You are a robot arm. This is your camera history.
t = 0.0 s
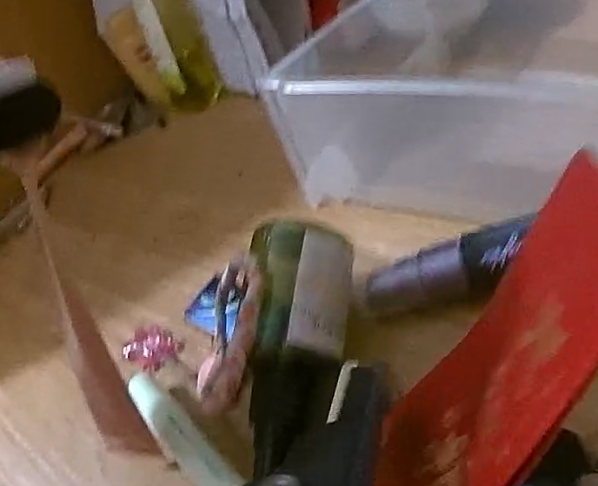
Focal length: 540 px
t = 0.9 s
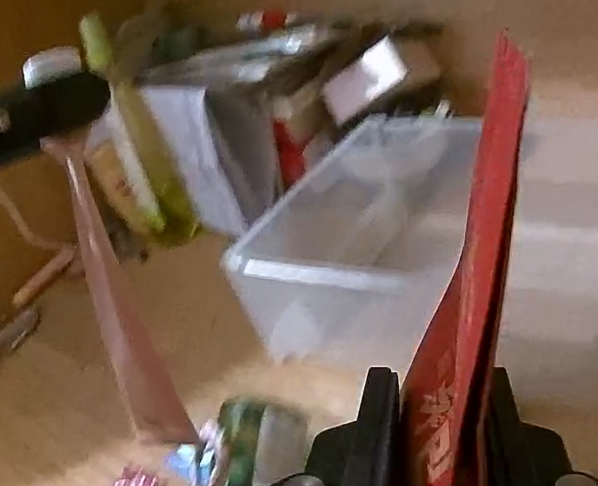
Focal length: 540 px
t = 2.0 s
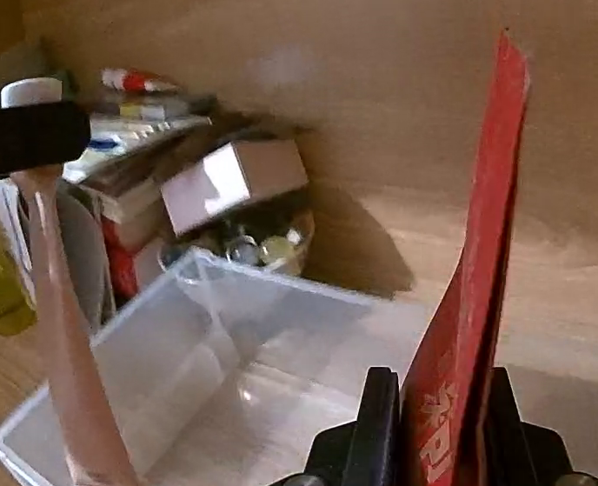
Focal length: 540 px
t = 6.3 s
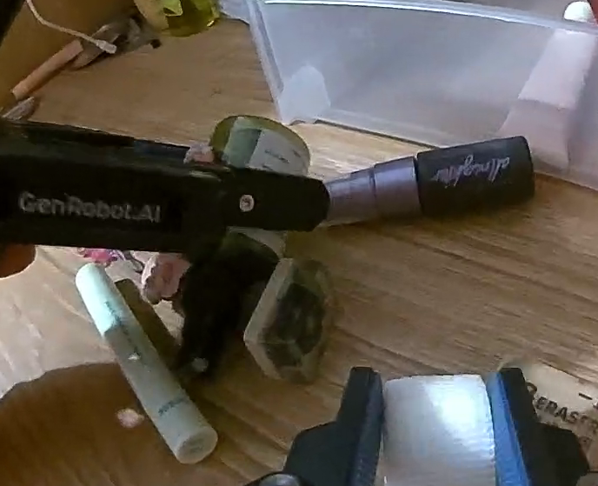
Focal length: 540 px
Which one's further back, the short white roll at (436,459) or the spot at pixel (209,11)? the spot at pixel (209,11)
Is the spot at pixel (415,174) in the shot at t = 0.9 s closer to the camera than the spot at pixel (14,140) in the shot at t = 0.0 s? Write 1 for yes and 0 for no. 0
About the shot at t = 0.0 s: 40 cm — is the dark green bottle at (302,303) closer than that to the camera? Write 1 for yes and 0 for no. 1
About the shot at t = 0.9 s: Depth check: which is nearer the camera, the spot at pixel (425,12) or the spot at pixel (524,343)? the spot at pixel (524,343)
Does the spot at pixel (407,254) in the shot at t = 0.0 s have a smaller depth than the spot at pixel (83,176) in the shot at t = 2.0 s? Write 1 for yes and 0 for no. 1
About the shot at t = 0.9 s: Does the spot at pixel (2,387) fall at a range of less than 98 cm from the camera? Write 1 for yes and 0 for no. 1
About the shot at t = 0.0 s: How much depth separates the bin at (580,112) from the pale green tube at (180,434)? 3.3 cm
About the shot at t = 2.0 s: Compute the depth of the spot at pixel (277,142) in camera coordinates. 35.6 cm
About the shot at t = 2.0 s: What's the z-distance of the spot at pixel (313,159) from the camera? 37.1 cm
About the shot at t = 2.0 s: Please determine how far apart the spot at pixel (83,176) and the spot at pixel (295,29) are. 16.0 cm
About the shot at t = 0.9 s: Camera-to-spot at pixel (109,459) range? 29.4 cm
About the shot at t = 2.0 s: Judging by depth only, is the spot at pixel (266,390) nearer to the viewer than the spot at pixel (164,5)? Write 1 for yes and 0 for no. 1
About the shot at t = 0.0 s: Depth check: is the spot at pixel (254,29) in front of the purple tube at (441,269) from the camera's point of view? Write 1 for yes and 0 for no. 0
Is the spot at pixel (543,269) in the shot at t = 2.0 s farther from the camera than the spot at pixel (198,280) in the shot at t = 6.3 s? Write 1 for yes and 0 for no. 1
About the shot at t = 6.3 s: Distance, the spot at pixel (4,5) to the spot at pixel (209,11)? 36.7 cm
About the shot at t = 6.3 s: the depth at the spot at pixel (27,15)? 44.5 cm
